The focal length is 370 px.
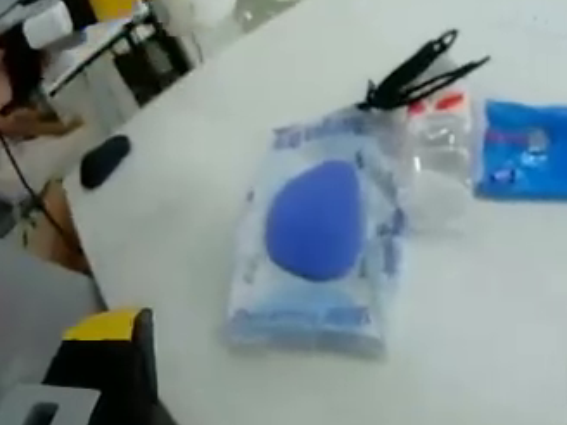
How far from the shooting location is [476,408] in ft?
0.51

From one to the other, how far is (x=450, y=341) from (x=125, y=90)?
1.91m

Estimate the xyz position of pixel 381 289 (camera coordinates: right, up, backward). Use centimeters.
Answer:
(5.8, -4.9, -21.8)

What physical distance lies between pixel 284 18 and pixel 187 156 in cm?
40.1

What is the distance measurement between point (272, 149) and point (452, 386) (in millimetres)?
258

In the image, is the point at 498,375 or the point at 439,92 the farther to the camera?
the point at 439,92

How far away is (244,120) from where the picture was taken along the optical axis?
0.43m

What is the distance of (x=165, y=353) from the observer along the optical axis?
0.26 m

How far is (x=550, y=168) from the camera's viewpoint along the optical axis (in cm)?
21.1

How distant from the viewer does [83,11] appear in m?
0.17

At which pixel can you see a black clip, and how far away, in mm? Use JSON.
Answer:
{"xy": [412, 73], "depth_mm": 277}

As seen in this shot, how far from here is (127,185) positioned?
44.2 centimetres

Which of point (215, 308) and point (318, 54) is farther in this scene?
point (318, 54)

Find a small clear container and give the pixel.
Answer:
[436,156]

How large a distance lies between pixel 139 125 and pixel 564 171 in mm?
574

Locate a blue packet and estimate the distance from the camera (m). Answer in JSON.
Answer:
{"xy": [555, 147], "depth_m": 0.214}

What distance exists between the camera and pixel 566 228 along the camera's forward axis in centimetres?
18.9

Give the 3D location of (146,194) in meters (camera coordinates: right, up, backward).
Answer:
(-0.162, 0.016, -0.410)

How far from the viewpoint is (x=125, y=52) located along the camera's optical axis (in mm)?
1633

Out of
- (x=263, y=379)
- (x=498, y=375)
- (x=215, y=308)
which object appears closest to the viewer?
(x=498, y=375)
